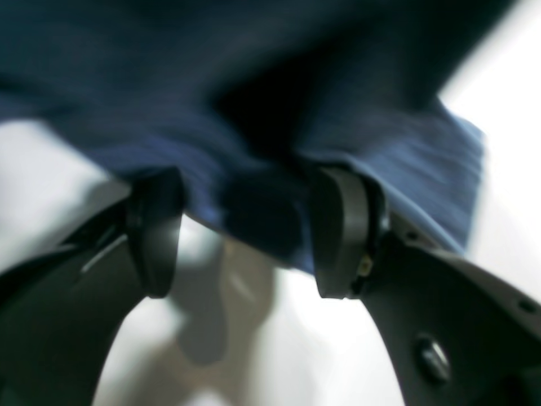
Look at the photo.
- Calculate the distance from point (x=239, y=178) to point (x=430, y=305). Give it in centimetres.
- 7.7 centimetres
- Please tell me the depth of point (x=214, y=157) as seen from the camera. Give it in centimetres.
- 11.8 centimetres
- Compute the depth of point (x=471, y=292) in camera coordinates. Give it in centimetres.
- 6.0 centimetres
- Estimate the camera's range to point (x=430, y=305). Give it in centimetres.
- 7.0 centimetres
- How far does the camera sit from point (x=239, y=178) in centimetres?
- 12.0 centimetres
- Tell me which of point (x=459, y=277) and point (x=216, y=164) sits nearer to the lens.
- point (x=459, y=277)
- Let me check the distance from point (x=214, y=157) to point (x=471, y=292). Give it in centimetres.
- 9.0 centimetres
